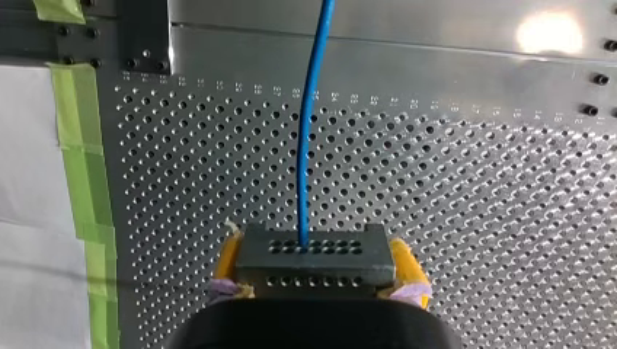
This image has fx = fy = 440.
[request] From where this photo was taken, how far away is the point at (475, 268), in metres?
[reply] 0.505 m
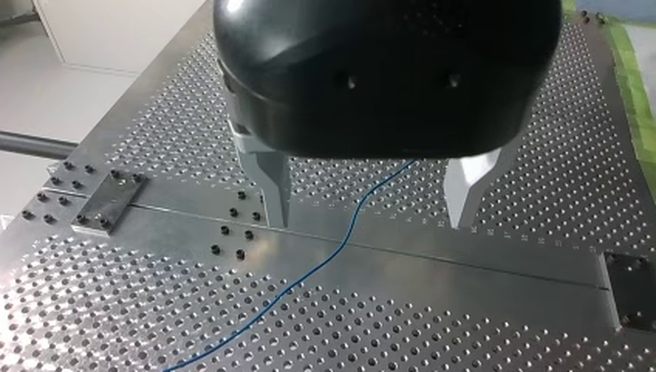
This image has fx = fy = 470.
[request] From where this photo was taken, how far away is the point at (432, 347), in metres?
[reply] 0.473 m
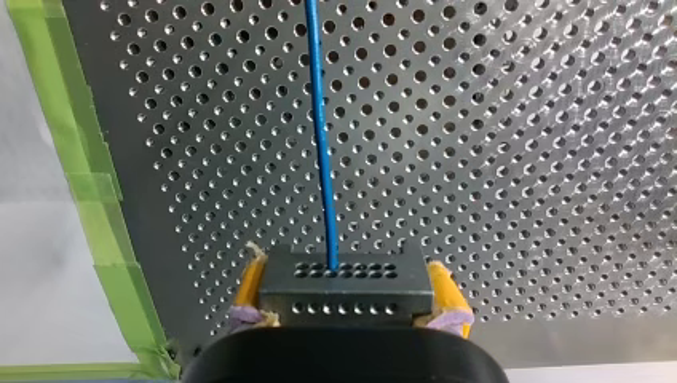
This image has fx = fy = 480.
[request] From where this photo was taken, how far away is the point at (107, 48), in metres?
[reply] 0.343 m
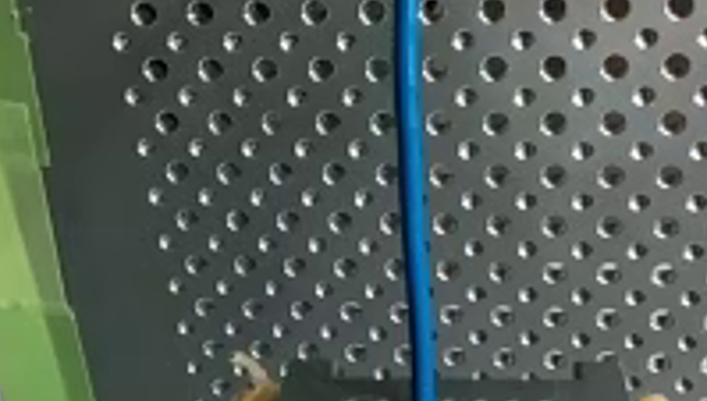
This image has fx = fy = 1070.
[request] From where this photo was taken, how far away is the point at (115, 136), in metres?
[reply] 0.405 m
